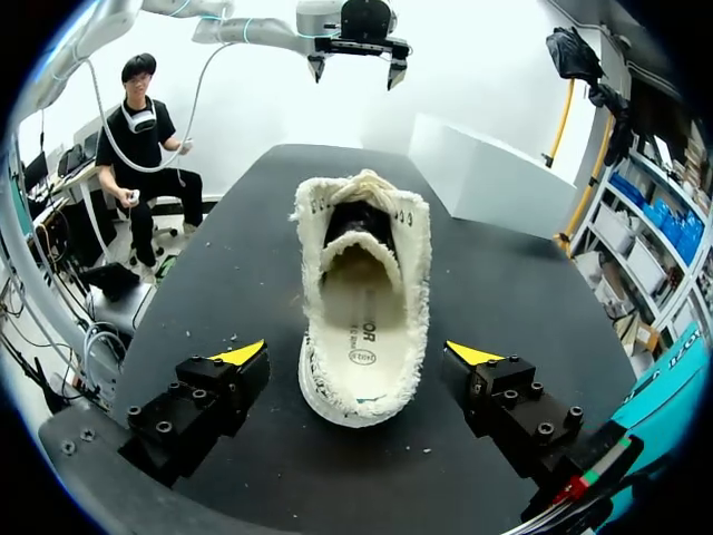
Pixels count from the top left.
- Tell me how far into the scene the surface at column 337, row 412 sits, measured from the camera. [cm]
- around 11.4 cm
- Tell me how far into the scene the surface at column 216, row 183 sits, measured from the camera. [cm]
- around 153.3 cm
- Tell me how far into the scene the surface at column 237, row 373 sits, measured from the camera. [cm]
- around 7.5 cm
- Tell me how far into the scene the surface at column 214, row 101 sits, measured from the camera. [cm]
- around 109.7 cm
